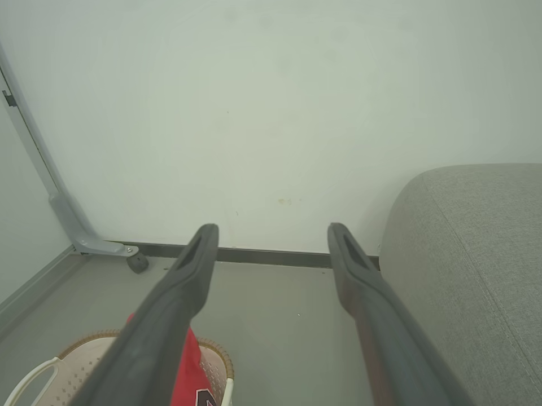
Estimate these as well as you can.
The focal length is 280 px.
Depth reading at the surface at (62, 59)? (Unit: cm)
59.1 cm
Depth reading at the surface at (49, 150)? (Unit: cm)
71.3 cm
Depth reading at the surface at (518, 329)? (Unit: cm)
20.0 cm
Depth reading at the surface at (158, 306)? (Unit: cm)
7.1 cm
Depth reading at the surface at (224, 30)? (Unit: cm)
50.4 cm
Depth reading at the surface at (162, 224)? (Unit: cm)
76.3 cm
What is the distance between the camera and the surface at (22, 315)? (Unit: cm)
64.5 cm
Could you work out the distance between the surface at (162, 224) and the surface at (158, 306)? (Unit: cm)
74.3 cm
